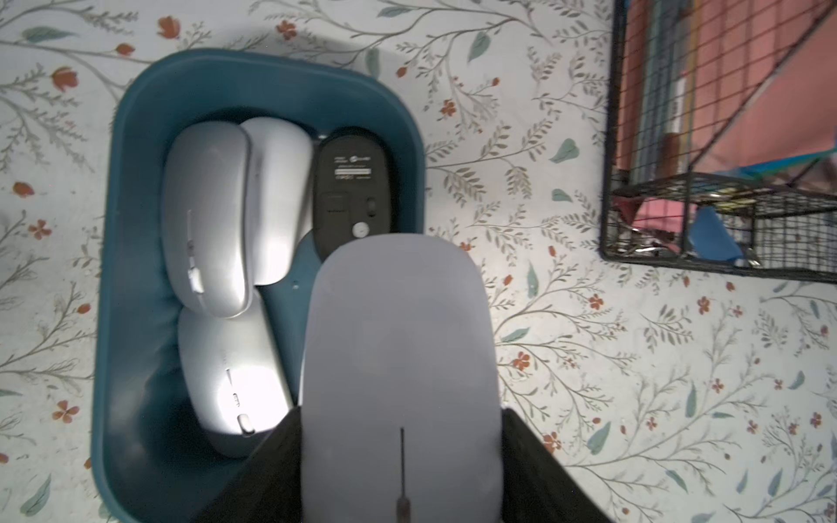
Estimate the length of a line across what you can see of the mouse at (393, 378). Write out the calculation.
Physical size ≈ 5.4 cm
Opposite edges: (302, 378), (497, 378)
Size in the image = 497 − 302 = 195 px
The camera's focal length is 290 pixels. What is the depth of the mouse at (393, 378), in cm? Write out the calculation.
Depth = focal length × physical size ÷ size in the image = 290 × 5.4 ÷ 195 = 8.0 cm
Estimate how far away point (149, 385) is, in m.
0.169
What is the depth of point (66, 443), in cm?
19.5
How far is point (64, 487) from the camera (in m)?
0.195
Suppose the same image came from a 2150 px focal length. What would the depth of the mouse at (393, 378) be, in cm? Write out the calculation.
Depth = focal length × physical size ÷ size in the image = 2150 × 5.4 ÷ 195 = 59.5 cm
